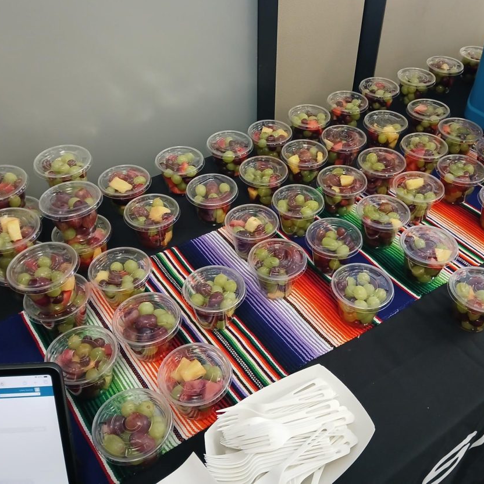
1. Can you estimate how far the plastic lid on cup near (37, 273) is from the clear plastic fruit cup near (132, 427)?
approx. 10.3 inches
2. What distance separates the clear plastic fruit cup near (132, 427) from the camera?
approx. 33.0 inches
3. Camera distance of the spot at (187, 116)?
approx. 54.3 inches
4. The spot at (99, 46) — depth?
approx. 46.6 inches
